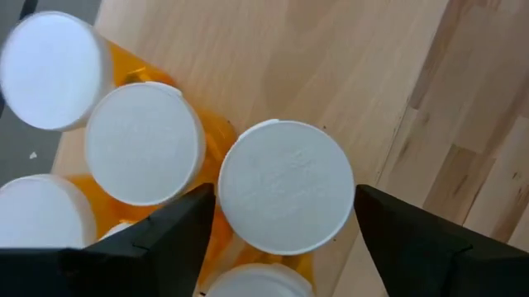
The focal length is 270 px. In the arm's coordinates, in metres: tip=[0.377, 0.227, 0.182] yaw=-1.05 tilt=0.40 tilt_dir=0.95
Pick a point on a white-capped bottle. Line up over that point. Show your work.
White-capped bottle: pixel (285, 198)
Where the gripper would land: (290, 197)
Offset right in the picture ≈ 0.000 m
Offset up in the picture ≈ 0.002 m
Picture right, in the arm's axes = (cos(yaw), sin(yaw)) = (cos(-1.05), sin(-1.05)) = (0.498, -0.867)
Picture up, in the arm's axes = (-sin(yaw), cos(yaw)) = (0.867, 0.498)
Move = offset right * picture right + offset up * picture up = 0.000 * (0.498, -0.867) + 0.002 * (0.867, 0.498) = (0.002, 0.001) m
Goal = tip + move = (0.377, 0.227) + (0.002, 0.001) = (0.379, 0.228) m
Distance to move = sqrt(0.002^2 + 0.001^2) = 0.002 m
Lined up before the move (within 0.02 m)? 0.002 < 0.02, so yes
